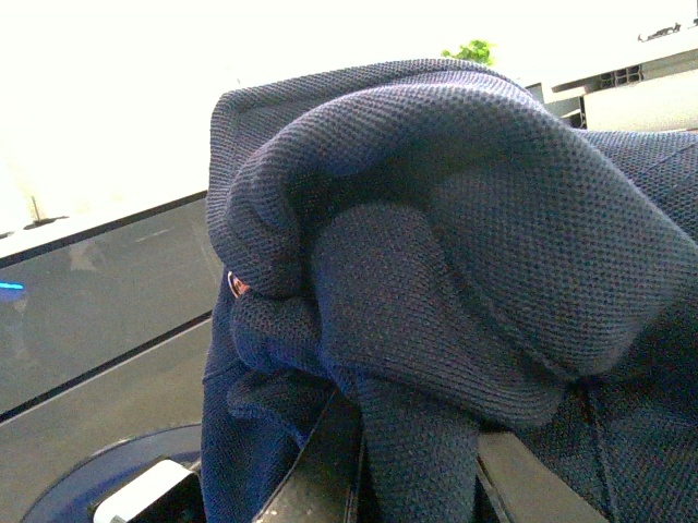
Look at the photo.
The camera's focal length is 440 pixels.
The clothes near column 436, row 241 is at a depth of 2.7 in.
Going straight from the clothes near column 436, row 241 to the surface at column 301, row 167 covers 0.9 in.
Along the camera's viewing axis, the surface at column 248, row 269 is 2.8 in out.
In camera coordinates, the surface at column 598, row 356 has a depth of 2.5 in.
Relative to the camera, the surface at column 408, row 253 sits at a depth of 2.6 in.
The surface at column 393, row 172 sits 2.7 in from the camera.
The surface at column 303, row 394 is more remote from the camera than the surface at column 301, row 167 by 0.9 in.
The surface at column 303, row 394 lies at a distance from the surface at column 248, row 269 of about 1.2 in.
